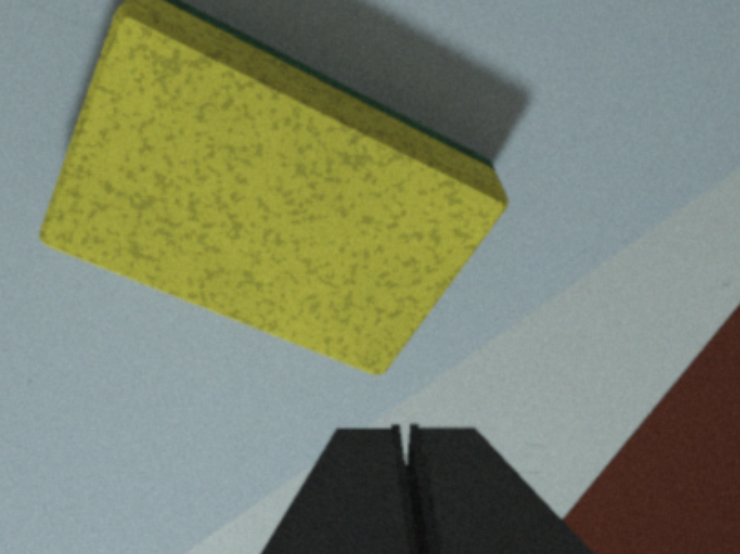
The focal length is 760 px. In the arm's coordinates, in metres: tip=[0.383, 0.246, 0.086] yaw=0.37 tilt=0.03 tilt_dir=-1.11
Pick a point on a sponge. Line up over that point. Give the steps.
Sponge: pixel (264, 187)
Going straight down, the gripper lands at: (352, 75)
Error right in the picture: about -0.024 m
Error up in the picture: about -0.021 m
Picture right, in the arm's axes = (cos(yaw), sin(yaw)) = (cos(0.37), sin(0.37)) = (0.932, 0.362)
Picture up, in the arm's axes = (-sin(yaw), cos(yaw)) = (-0.362, 0.932)
Move = error right * picture right + error up * picture up = -0.024 * (0.932, 0.362) + (-0.021) * (-0.362, 0.932) = (-0.015, -0.028) m
New position = tip + move = (0.383, 0.246) + (-0.015, -0.028) = (0.368, 0.218) m
Distance to move = sqrt((-0.015)^2 + (-0.028)^2) = 0.032 m
Lined up already (within 0.02 m)? 0.032 >= 0.02, so no
